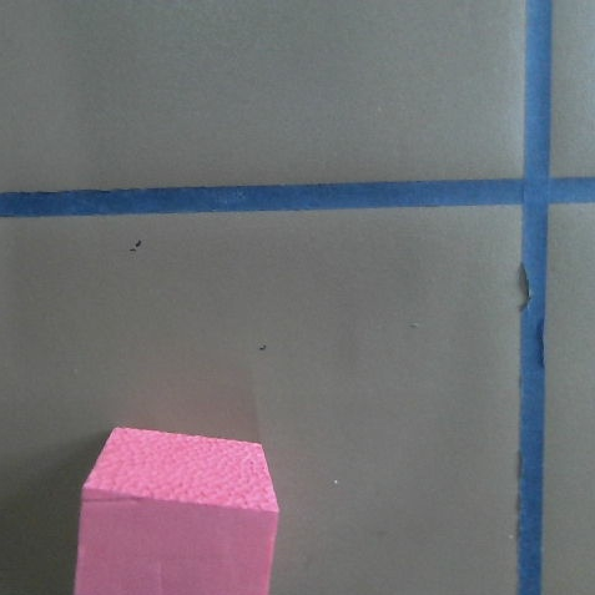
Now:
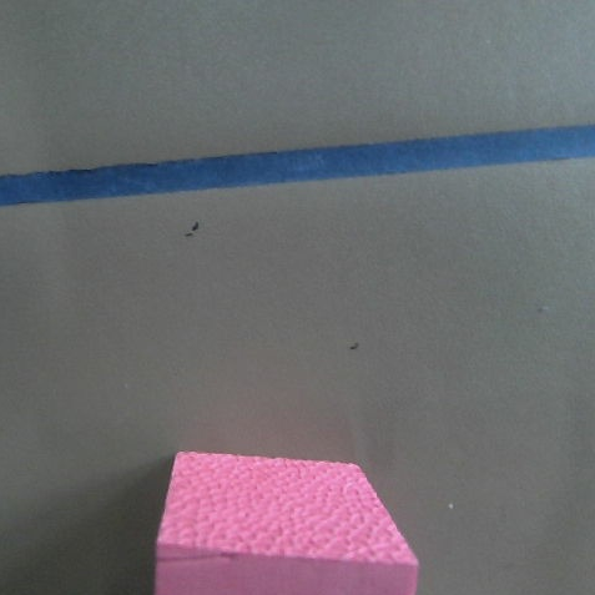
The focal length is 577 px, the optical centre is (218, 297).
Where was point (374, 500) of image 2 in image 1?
[263, 469]
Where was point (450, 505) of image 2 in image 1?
[335, 481]
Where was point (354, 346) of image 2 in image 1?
[263, 347]
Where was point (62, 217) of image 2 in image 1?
[30, 230]
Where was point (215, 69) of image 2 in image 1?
[160, 118]
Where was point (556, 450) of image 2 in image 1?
[422, 440]
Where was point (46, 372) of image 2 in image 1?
[10, 356]
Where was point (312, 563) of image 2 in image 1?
[199, 507]
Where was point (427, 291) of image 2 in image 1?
[322, 306]
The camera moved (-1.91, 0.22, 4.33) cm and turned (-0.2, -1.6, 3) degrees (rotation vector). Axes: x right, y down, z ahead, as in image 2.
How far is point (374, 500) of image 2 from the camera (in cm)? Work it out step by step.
Match in image 1: (263, 469)
Lens distortion: small
Without the rotation = (263, 469) rotated by (0.2, 1.6, -3) degrees = (288, 464)
Parallax in x = 288 - 374 = -86 px
Pixels from centre = 288 - 218 = 70 px
Depth = (focal length * move right - pixels from centre * move ahead) / parallax = (577 * (-1.91) - 70 * 4.33) / (-86) = (-1102.07 - 303.1) / (-86) = -1405.17 / (-86) = 16.3 cm
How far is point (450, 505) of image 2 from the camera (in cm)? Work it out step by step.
Match in image 1: (335, 481)
Lens distortion: small
Without the rotation = (335, 481) rotated by (0.2, 1.6, -3) degrees = (361, 473)
Parallax in x = 361 - 450 = -89 px
Pixels from centre = 361 - 218 = 143 px
Depth = (focal length * move right - pixels from centre * move ahead) / parallax = (577 * (-1.91) - 143 * 4.33) / (-89) = (-1102.07 - 619.19) / (-89) = -1721.26 / (-89) = 19.3 cm
